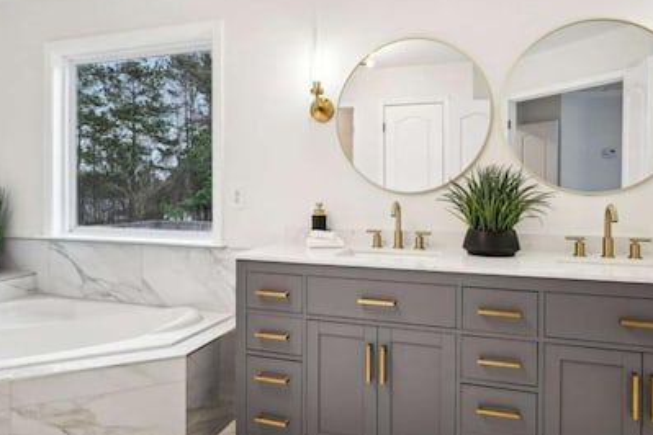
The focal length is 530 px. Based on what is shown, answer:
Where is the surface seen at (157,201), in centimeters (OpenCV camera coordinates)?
(-104, -10, 327)

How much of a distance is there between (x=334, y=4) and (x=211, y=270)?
5.21ft

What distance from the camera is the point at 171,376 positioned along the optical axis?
7.51 ft

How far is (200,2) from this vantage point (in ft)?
9.67

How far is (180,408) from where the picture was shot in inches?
91.0

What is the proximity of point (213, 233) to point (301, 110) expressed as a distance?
33.7 inches

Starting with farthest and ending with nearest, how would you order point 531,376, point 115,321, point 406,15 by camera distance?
point 115,321, point 406,15, point 531,376

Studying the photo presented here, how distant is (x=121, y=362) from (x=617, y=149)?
2275mm

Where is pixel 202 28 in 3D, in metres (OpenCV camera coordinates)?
(-0.70, -1.07, 2.94)

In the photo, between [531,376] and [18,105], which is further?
[18,105]

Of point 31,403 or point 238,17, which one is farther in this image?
point 238,17

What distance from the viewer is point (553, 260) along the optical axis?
2.14 meters

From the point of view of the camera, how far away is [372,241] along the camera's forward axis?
8.60 feet

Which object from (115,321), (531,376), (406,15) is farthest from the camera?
(115,321)

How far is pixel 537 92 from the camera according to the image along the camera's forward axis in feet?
7.68

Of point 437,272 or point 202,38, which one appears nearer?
point 437,272

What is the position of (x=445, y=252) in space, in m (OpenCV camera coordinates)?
(0.54, 0.16, 2.39)

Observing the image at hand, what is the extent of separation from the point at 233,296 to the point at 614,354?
6.26 feet

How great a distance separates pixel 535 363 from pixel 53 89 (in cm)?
319

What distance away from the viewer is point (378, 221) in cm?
263

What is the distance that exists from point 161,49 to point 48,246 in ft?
4.77

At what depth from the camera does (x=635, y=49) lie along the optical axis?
2195mm

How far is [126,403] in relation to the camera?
223 cm
